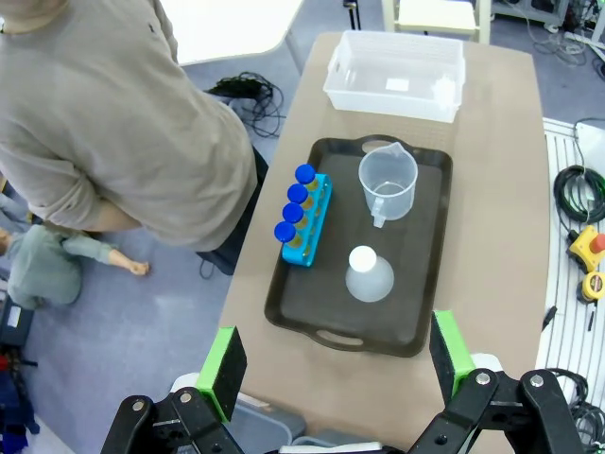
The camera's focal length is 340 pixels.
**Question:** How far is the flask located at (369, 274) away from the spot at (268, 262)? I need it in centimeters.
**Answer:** 23.7 centimeters

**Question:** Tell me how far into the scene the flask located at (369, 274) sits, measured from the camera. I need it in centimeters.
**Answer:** 49.9 centimeters

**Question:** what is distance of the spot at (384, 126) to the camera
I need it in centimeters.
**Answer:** 70.8 centimeters

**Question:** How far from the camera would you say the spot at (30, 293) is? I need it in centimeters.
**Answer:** 154.5 centimeters

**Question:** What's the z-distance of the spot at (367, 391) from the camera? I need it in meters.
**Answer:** 0.540 meters

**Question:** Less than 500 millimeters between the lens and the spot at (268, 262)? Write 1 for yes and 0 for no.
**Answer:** 0

